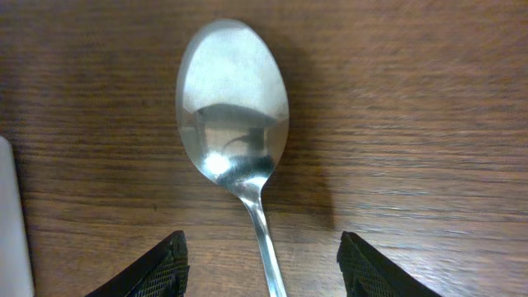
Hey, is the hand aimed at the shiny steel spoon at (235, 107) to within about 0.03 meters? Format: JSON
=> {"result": false}
